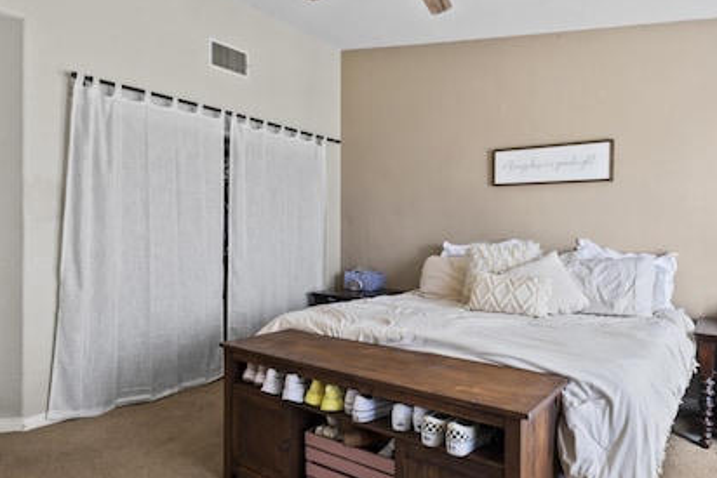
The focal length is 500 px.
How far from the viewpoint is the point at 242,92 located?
394 cm

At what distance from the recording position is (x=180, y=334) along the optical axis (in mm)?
3470

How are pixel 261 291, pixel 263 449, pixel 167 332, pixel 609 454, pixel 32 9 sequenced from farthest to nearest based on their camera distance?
pixel 261 291
pixel 167 332
pixel 32 9
pixel 263 449
pixel 609 454

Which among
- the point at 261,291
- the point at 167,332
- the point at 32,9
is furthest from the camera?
the point at 261,291

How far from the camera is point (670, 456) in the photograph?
8.40ft

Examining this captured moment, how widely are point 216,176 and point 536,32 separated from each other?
2.63 m

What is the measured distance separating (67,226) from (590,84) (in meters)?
3.59

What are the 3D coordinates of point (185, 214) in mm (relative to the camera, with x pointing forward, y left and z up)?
(3479, 1186, 168)

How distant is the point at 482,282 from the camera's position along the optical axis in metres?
3.08

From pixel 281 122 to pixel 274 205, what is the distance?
0.72 m

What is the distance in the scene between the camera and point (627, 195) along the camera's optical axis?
346 centimetres

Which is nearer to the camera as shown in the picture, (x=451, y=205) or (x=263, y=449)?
(x=263, y=449)

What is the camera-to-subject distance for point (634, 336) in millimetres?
2314

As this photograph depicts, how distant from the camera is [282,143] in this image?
420 cm

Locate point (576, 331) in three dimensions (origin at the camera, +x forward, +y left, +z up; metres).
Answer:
(2.41, -1.06, -0.45)

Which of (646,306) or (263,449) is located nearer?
(263,449)

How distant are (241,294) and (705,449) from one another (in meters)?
3.11

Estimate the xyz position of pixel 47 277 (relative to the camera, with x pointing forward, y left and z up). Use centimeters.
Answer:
(293, 178, -22)

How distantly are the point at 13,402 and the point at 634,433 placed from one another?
10.2 ft

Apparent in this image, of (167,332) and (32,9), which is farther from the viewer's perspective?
(167,332)

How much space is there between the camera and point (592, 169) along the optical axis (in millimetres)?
3574

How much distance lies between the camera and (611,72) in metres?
3.52

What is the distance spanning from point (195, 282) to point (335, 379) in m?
2.02
